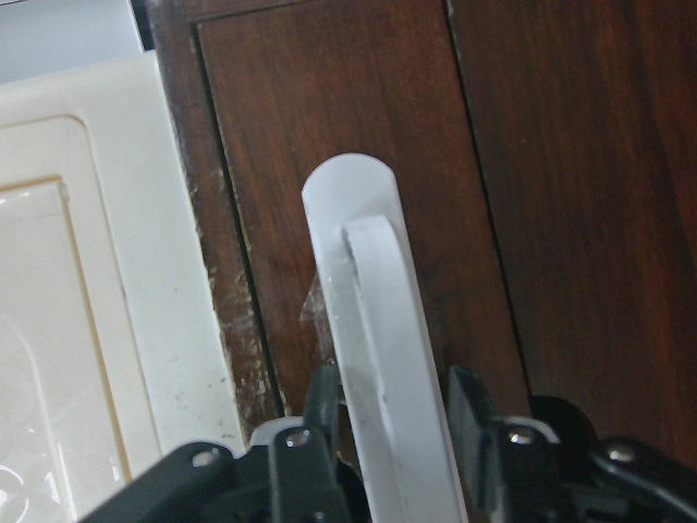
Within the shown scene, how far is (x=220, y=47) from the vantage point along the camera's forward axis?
6.34 inches

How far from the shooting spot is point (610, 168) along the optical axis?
0.168 m

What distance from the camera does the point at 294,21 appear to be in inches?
6.39

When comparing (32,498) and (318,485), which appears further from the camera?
(32,498)

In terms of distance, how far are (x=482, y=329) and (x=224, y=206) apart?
92mm

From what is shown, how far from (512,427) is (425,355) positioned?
0.089 feet

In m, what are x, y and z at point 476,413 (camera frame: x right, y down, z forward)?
(0.029, 0.037, 0.124)

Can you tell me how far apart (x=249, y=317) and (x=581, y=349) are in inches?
4.28

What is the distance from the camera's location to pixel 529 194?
0.167 meters

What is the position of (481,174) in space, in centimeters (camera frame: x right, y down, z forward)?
(4.1, -2.8, 16.6)

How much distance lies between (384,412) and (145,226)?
0.098m

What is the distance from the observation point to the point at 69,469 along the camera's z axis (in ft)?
0.542

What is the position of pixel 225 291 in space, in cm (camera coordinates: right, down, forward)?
(-4.1, 1.0, 16.1)

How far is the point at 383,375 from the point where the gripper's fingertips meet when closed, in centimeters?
3.4

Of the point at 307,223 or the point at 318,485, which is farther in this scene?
the point at 307,223

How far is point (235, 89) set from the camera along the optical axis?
0.161m

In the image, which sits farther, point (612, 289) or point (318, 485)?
point (612, 289)

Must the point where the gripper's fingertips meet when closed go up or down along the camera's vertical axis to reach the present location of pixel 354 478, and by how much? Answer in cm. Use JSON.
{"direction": "down", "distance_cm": 3.2}

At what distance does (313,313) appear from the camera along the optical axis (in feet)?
0.535

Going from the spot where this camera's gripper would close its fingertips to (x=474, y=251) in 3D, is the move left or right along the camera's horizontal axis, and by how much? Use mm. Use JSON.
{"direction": "right", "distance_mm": 27}

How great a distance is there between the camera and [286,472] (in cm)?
9.1

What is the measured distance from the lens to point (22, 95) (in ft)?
0.537

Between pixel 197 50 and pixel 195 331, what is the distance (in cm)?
9.0

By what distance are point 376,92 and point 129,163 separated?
8.3cm

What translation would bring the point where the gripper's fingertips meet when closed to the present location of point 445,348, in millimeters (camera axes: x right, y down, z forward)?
(17, -10, 7)
